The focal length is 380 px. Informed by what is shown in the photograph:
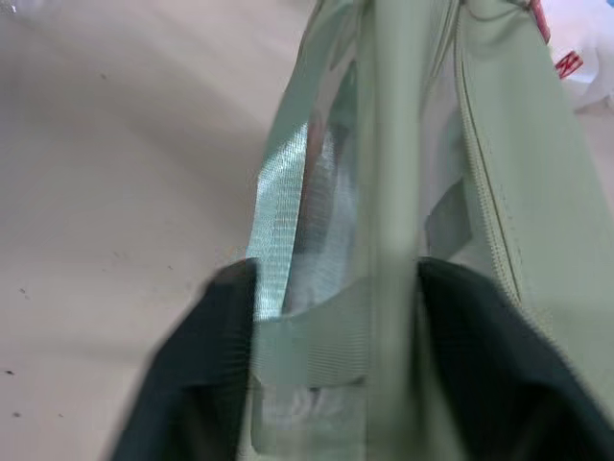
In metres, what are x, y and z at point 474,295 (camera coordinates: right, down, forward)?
(0.033, 0.012, 0.072)

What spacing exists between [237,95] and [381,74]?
210mm

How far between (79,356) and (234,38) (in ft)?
0.900

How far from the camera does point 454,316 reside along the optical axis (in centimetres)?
7.2

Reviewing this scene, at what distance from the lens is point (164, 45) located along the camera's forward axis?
296mm

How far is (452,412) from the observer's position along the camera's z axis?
71 mm

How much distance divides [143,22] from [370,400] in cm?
33.2

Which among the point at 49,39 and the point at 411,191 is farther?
the point at 49,39

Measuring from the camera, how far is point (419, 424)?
7.7 centimetres

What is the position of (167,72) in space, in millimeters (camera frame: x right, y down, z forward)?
(-103, -120, 285)

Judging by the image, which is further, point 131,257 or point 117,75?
point 117,75

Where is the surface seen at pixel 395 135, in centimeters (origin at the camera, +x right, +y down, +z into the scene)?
(2.4, -2.4, 9.6)

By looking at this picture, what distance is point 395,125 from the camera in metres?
0.098

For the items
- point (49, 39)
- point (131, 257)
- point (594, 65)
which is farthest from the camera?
point (594, 65)

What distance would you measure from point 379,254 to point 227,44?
29.7cm

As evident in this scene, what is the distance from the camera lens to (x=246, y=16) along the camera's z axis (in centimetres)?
34.4

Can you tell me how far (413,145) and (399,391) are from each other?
0.057 meters

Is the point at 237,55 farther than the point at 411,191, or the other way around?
the point at 237,55

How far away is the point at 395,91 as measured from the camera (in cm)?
10.4

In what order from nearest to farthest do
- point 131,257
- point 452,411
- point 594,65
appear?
point 452,411, point 131,257, point 594,65

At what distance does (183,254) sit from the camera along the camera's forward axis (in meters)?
0.222

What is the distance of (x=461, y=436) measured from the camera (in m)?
0.069
